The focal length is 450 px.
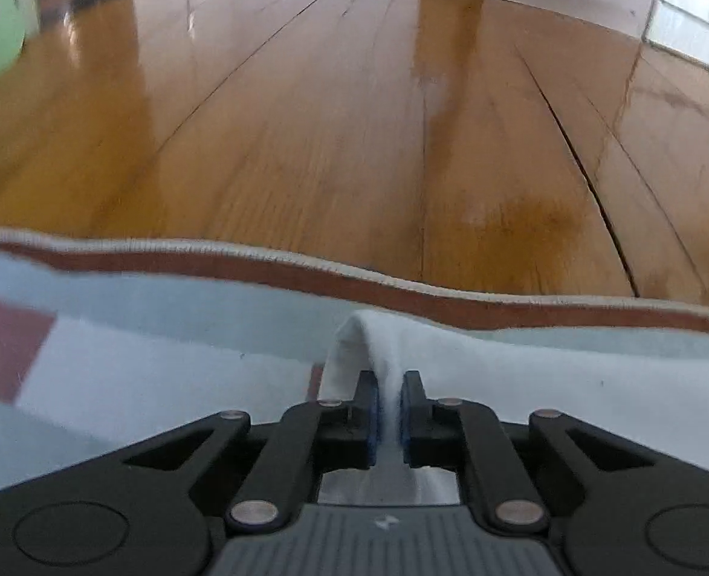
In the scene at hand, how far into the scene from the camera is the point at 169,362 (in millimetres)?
189

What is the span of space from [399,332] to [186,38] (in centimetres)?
52.0

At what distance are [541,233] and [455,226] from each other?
0.057 meters

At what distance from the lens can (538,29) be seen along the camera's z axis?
701 millimetres

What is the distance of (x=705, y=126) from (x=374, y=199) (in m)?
0.597

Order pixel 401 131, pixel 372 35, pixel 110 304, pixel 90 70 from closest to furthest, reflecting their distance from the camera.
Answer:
pixel 110 304 < pixel 401 131 < pixel 90 70 < pixel 372 35

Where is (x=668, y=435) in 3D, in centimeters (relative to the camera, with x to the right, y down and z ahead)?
(14.1, 6.8, 16.0)

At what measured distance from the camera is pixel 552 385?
0.177m

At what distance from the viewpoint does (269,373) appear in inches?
7.47

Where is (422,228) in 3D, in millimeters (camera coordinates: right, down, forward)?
(39, -35, 259)

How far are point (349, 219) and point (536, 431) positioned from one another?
19.1 cm

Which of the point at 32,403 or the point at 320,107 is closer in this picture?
the point at 32,403

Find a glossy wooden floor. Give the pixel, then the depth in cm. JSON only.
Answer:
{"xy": [379, 114], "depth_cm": 35.9}

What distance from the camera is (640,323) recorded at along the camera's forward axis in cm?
21.4

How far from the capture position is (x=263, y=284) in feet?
0.731

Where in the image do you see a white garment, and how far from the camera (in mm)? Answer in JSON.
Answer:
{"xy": [621, 381], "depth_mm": 182}

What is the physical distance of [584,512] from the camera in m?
0.059

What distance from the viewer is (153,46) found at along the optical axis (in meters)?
0.474

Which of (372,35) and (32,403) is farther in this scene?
(372,35)
